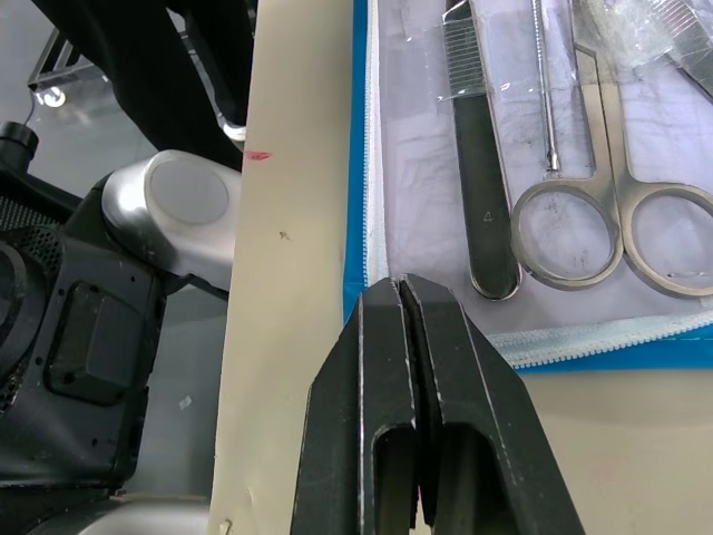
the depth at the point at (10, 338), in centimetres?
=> 20.7 centimetres
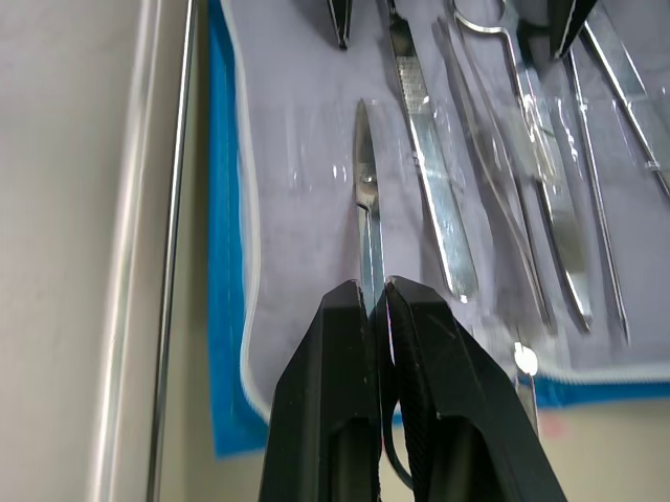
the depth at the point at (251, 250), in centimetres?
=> 12.4 centimetres
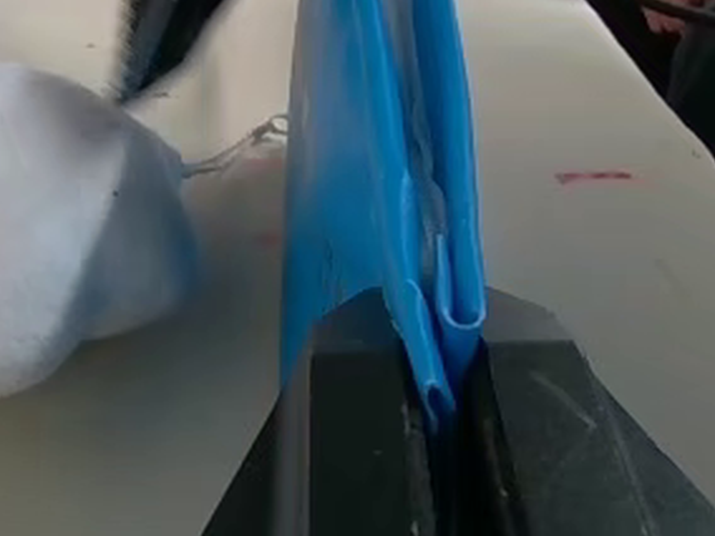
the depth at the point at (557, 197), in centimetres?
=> 25.0 centimetres
